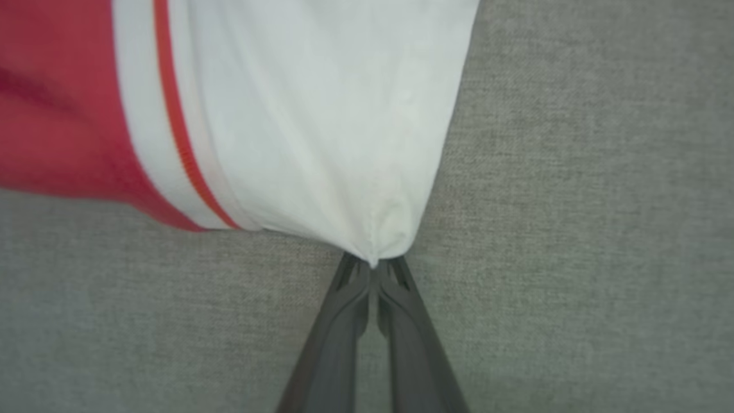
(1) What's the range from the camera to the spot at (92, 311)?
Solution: 10.6cm
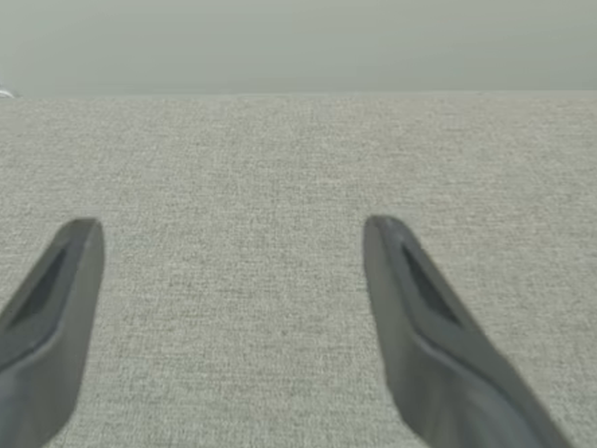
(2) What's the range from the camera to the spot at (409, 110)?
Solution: 40.0cm
